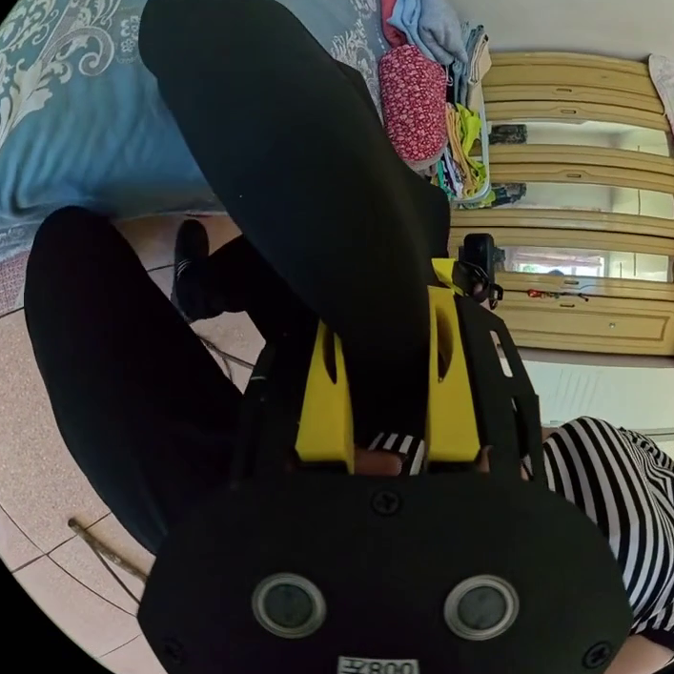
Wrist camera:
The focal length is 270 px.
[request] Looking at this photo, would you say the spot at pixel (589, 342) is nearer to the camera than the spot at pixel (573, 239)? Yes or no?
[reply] No.
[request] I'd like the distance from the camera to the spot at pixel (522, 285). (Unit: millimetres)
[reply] 1375 mm.
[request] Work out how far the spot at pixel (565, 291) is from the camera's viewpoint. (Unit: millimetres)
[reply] 1229 mm.
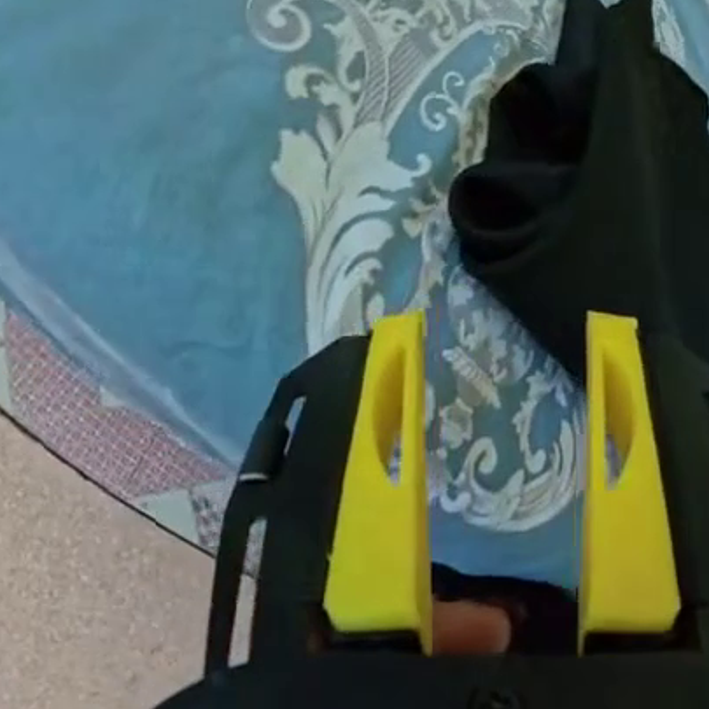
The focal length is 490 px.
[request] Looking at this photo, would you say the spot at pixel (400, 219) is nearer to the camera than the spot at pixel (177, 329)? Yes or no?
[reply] No.
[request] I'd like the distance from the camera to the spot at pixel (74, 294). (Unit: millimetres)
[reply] 178 mm.
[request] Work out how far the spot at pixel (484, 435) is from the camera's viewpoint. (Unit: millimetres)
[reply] 250 mm.
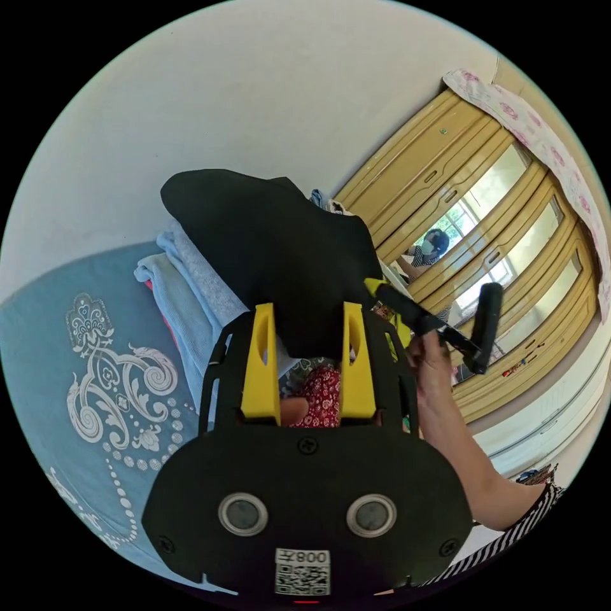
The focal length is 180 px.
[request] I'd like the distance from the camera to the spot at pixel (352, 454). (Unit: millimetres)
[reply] 44 mm.
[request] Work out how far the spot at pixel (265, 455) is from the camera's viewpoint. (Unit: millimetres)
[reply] 44 mm.
